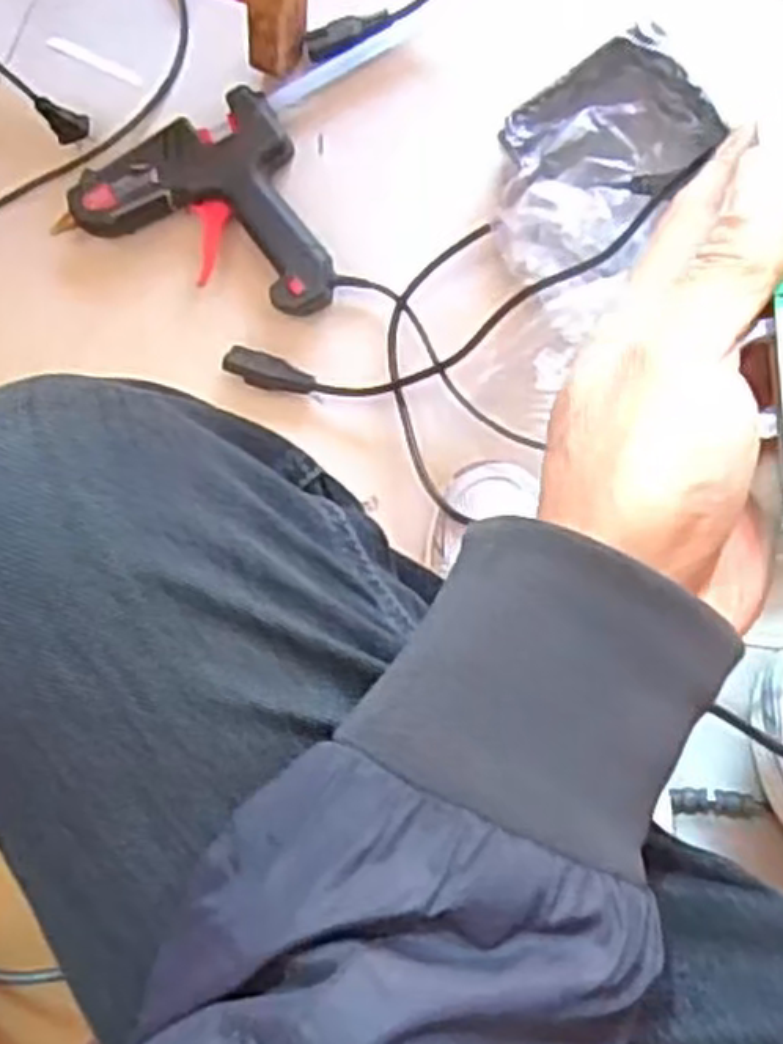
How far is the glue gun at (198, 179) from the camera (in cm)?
77.3
